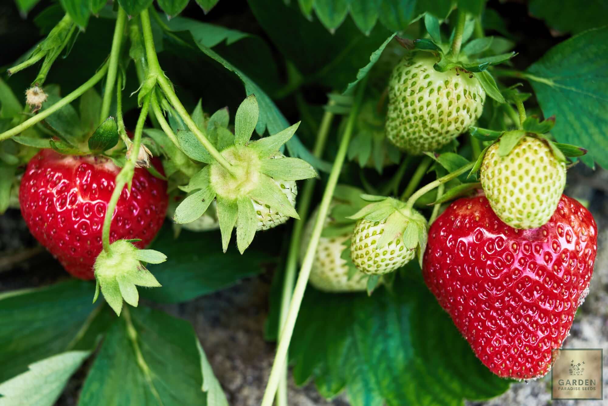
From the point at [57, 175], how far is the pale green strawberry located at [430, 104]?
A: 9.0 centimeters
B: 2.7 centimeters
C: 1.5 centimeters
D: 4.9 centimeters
A
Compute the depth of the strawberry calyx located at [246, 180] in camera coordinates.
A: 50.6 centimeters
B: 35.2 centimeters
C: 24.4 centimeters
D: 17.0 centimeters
D
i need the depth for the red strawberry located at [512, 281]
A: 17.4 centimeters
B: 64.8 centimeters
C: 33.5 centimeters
A
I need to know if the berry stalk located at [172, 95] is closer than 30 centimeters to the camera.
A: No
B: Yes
B
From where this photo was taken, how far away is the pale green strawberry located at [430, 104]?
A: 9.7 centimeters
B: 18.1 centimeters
B
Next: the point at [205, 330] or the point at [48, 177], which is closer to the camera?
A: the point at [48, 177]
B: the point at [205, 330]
A
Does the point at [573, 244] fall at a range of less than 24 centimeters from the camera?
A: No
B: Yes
B
